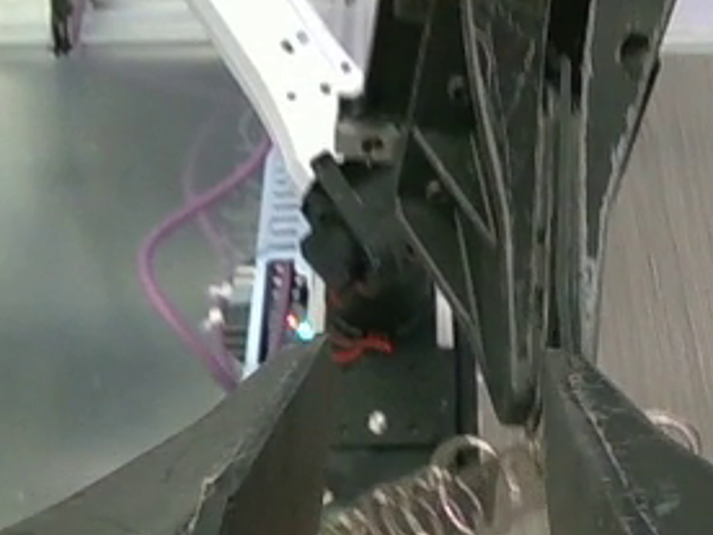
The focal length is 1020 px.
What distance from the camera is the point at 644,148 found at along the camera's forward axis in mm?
703

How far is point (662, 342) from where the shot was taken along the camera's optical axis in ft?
2.010

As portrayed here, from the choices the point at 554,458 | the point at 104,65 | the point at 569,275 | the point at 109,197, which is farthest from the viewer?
the point at 104,65

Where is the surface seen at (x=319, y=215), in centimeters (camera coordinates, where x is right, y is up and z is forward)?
(-1.9, 2.7, 53.7)

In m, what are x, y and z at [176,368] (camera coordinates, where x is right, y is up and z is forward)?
(-0.107, -0.061, 0.627)

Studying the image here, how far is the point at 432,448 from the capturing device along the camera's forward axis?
579mm

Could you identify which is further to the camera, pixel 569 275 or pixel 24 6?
pixel 24 6

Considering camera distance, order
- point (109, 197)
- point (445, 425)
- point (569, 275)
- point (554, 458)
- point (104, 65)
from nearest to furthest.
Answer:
1. point (554, 458)
2. point (569, 275)
3. point (445, 425)
4. point (109, 197)
5. point (104, 65)

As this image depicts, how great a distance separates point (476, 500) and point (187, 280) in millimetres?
460

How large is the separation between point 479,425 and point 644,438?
488 millimetres

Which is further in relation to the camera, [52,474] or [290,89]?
[52,474]

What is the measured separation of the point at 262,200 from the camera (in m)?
0.697

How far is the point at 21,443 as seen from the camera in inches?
23.88

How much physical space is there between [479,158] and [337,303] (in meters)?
0.382

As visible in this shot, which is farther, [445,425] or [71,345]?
[71,345]

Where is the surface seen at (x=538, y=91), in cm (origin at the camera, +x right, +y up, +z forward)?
(3.8, 3.7, 20.9)

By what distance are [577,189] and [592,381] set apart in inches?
3.55

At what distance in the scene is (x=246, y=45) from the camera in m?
0.526

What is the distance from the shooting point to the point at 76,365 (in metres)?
0.634

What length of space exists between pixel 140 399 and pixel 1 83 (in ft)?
1.004

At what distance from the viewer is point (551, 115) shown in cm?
21.0

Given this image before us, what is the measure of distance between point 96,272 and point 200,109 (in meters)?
0.152

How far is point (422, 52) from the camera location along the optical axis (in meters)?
0.236
